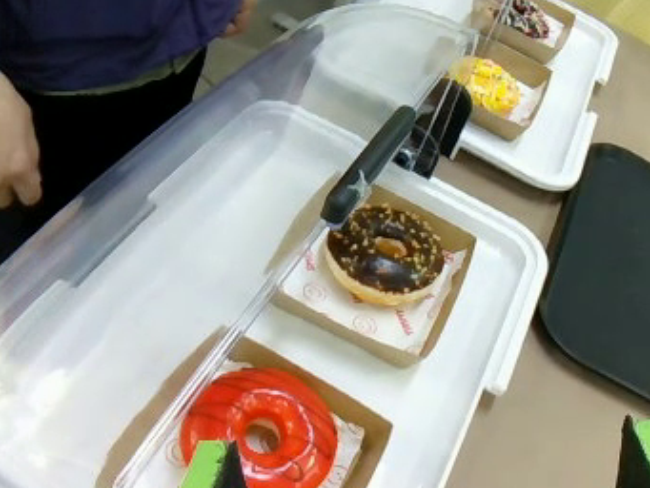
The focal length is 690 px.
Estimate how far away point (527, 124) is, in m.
0.725
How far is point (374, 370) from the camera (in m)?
0.486
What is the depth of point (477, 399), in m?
0.475
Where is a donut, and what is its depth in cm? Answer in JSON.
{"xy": [262, 403], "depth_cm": 40.0}
